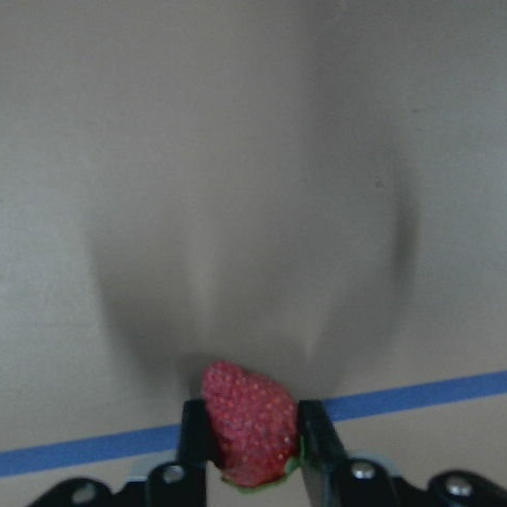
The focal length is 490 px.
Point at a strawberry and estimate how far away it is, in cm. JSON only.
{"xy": [250, 409], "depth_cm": 14.1}
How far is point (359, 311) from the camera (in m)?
0.160
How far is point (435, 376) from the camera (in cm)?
17.5
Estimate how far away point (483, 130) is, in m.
0.145
